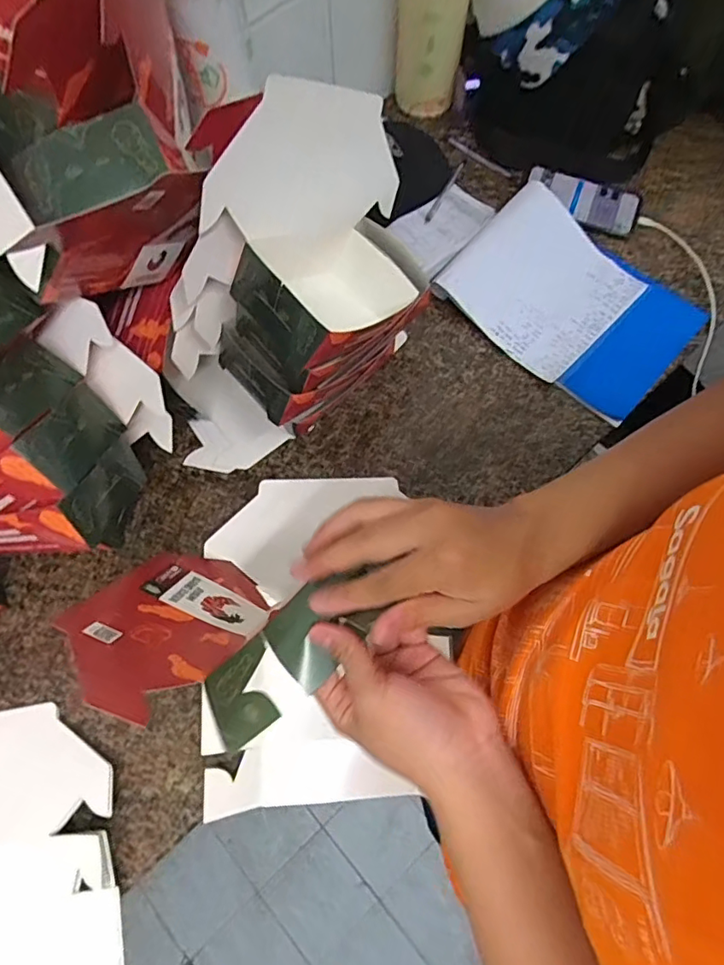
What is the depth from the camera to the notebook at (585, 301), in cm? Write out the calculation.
Edges: (476, 234), (660, 379)
True size across the view ~ 31.4 cm
Size in pixels = sqrt((660 - 476)**2 + (379 - 234)**2) = 234 px
Focal length ~ 540 px
Depth = focal length * true size / size in pixels = 540 * 31.4 / 234 = 72.5 cm
